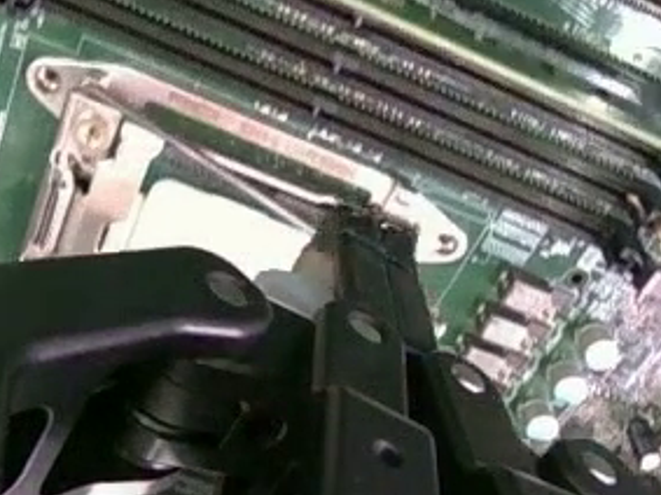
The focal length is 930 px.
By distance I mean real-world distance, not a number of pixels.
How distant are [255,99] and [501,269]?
69 mm

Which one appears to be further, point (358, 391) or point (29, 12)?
point (29, 12)

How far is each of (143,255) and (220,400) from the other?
0.020 metres

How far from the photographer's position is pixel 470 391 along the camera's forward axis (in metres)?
0.126

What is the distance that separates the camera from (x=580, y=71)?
0.176 metres

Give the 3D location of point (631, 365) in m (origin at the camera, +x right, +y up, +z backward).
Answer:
(0.074, -0.029, -0.231)

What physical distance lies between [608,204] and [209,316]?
0.410 feet

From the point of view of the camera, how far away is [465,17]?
0.170 m

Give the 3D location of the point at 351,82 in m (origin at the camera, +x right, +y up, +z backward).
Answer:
(0.004, 0.033, -0.191)

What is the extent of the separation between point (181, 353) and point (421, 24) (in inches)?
3.09

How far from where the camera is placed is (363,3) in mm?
154

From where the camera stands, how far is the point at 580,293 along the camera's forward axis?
22.0cm

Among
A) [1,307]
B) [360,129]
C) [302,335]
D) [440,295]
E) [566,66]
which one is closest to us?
[1,307]

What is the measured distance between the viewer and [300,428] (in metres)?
0.101

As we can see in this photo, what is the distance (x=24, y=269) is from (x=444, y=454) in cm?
5.4

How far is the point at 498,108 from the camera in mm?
197

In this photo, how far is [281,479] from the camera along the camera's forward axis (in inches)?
3.86

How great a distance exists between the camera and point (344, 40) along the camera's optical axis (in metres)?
0.190

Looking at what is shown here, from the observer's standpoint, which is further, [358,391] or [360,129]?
[360,129]

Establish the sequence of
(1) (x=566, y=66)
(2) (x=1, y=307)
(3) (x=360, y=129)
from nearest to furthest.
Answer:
(2) (x=1, y=307)
(1) (x=566, y=66)
(3) (x=360, y=129)

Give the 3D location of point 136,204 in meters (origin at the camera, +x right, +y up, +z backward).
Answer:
(-0.043, 0.009, -0.202)

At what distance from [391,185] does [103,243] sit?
0.067 meters
